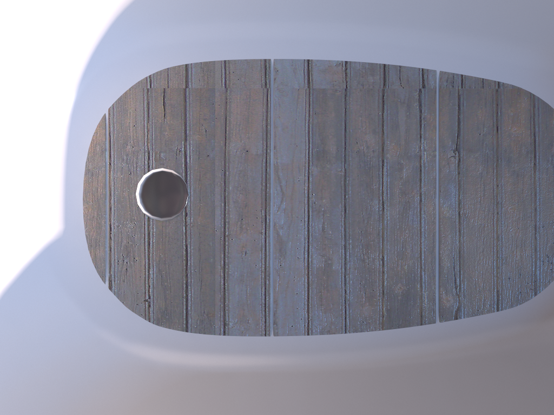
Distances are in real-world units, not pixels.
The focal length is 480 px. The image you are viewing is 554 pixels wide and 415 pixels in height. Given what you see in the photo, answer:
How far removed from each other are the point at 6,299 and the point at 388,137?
35.7 inches

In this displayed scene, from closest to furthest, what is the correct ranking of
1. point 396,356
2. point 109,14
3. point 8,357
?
point 8,357 < point 109,14 < point 396,356

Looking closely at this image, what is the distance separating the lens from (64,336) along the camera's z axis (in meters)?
1.04

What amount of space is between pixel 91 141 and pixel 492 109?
946 mm

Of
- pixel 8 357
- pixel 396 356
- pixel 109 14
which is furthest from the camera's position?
pixel 396 356

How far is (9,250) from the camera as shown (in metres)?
1.02

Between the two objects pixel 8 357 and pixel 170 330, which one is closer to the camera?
pixel 8 357

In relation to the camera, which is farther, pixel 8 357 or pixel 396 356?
pixel 396 356

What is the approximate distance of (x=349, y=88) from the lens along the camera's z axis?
1.13 m

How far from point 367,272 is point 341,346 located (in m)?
0.18

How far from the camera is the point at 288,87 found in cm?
113

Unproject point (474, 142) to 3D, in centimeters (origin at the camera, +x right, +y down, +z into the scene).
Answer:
(46, -15, 113)

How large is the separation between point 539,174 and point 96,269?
1066 millimetres

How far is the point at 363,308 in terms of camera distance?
1.13 meters

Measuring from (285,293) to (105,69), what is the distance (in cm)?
66

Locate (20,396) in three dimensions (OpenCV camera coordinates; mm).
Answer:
(-479, 355, 898)

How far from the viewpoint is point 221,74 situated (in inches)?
44.5

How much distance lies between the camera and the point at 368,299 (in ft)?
3.71

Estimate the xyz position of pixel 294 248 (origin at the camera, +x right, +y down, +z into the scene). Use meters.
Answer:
(0.04, 0.10, 1.13)

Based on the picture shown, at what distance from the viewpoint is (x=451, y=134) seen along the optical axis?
1.13 m

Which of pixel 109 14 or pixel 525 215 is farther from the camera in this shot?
pixel 525 215

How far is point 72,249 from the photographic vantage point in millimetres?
1119

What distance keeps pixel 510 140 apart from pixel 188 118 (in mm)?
761
